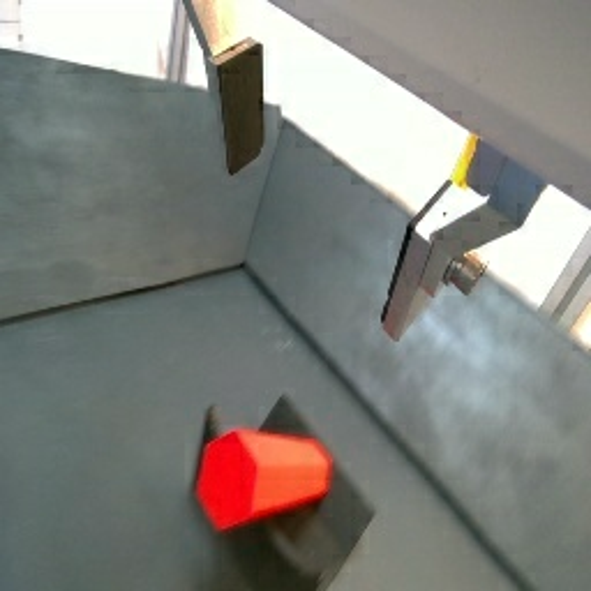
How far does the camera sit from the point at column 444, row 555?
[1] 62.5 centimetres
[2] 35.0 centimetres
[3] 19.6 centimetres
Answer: 2
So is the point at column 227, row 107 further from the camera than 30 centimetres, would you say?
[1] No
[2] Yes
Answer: 1
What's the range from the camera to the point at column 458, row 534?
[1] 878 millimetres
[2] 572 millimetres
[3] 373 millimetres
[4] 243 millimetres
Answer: 3
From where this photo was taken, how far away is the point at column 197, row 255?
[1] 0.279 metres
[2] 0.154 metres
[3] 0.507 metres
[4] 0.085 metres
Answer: 3
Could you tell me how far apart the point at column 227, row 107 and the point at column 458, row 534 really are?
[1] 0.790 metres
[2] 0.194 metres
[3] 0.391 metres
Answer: 3
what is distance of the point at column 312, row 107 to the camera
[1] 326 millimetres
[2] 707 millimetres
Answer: 2
